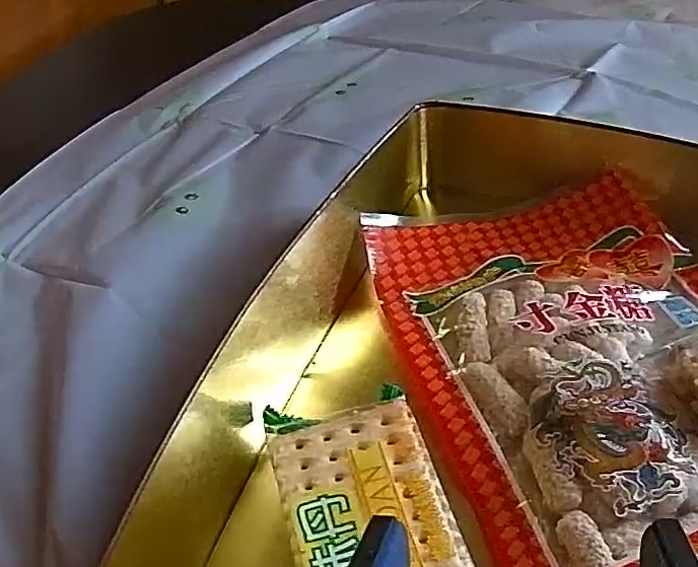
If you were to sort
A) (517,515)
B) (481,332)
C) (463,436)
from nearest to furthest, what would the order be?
(517,515) < (463,436) < (481,332)

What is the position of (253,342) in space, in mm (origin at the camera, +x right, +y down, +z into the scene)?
(-32, 19, 206)

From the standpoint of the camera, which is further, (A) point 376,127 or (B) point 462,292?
(A) point 376,127

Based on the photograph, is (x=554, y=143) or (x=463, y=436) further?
(x=554, y=143)

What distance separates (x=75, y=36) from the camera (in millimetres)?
743

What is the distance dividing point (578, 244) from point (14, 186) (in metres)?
0.394

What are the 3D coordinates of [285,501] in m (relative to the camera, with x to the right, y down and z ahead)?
(-0.021, 0.065, 0.181)

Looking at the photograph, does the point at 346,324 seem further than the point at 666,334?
Yes

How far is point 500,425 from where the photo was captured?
0.659ft

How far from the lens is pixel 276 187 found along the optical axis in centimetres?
34.9

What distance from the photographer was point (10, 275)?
1.085 ft

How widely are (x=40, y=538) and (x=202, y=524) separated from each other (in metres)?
0.078

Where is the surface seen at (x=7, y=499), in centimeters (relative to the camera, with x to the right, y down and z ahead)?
(-14.7, 7.9, 21.9)

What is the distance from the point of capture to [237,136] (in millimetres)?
404

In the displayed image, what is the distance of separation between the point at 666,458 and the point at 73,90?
60.1 centimetres

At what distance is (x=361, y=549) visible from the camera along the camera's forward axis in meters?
0.101

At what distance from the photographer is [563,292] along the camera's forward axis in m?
0.241

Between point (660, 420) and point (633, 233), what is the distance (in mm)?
112

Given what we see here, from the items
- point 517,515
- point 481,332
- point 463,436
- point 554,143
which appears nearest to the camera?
point 517,515

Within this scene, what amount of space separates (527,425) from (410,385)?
4.9cm

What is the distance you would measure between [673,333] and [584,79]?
10.30 inches

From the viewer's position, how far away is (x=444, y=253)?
0.272 meters

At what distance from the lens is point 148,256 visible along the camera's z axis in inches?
12.03
